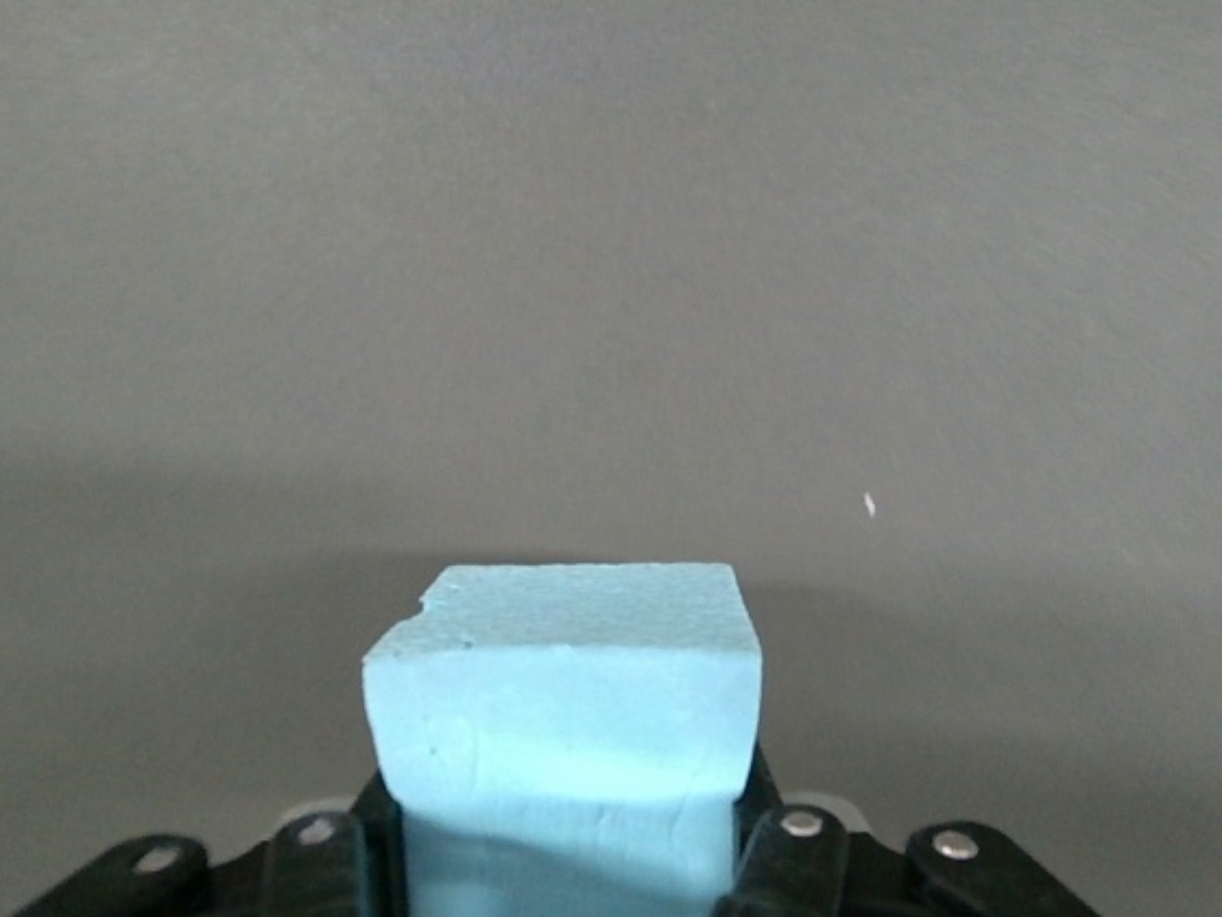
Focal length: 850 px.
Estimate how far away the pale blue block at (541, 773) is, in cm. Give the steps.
Actual span ≈ 5.2 cm
Endpoints: (382, 773), (745, 773)
Apparent span = 745 − 382 = 363 px
Distance from the camera = focal length × actual span ÷ apparent span = 850 × 5.2 ÷ 363 = 12.2 cm
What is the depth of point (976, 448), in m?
0.234
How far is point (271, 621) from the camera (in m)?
0.233
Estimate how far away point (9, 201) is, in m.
0.215
